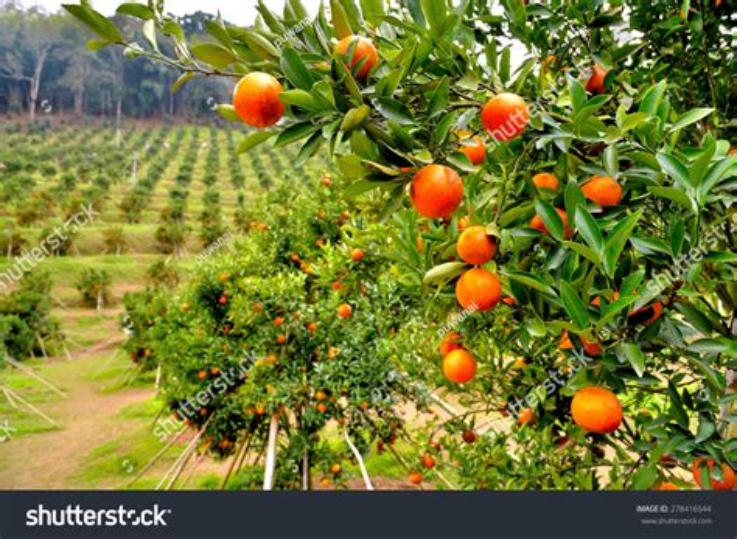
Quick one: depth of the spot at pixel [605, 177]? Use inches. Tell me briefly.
Somewhere near 33.6 inches.
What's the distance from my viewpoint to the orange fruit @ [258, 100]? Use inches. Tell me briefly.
That's 30.6 inches.
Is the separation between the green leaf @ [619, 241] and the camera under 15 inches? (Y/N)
N
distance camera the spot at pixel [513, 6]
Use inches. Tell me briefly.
Roughly 39.6 inches.
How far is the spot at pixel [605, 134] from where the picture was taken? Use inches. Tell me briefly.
33.5 inches.
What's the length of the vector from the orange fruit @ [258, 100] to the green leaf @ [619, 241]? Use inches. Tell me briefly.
They're about 17.0 inches apart.
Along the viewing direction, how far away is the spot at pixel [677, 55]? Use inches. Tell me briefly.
Depth: 43.7 inches.
